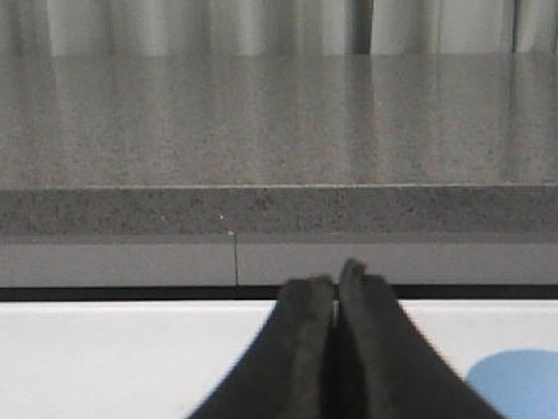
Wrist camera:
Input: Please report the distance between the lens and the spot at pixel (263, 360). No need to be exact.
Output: It's about 9 centimeters away.
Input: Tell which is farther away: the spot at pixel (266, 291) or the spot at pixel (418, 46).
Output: The spot at pixel (418, 46) sits farther back.
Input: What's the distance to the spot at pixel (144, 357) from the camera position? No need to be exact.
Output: The camera is 54 centimeters from the spot at pixel (144, 357).
